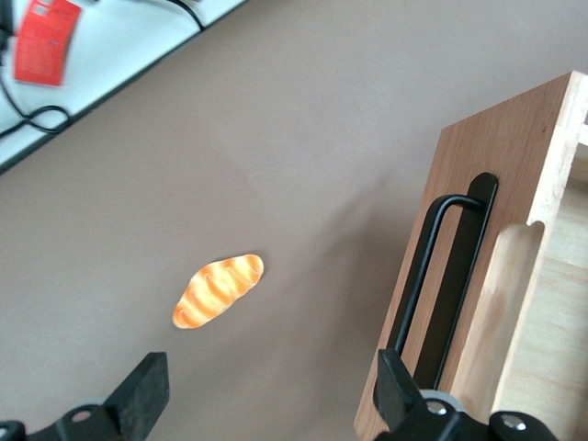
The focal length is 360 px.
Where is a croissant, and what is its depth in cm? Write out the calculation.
Position in the image: (219, 282)
Endpoints: (174, 322), (254, 254)
Size in the image = √((254 − 174)² + (322 − 254)²) = 105 px
True size ≈ 13.3 cm
Distance = focal length × true size / size in the image = 360 × 13.3 / 105 = 45.6 cm
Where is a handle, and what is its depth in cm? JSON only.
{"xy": [476, 202], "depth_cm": 23.7}
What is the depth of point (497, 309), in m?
0.213
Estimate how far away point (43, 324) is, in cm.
46.2
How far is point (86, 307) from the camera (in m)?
0.466
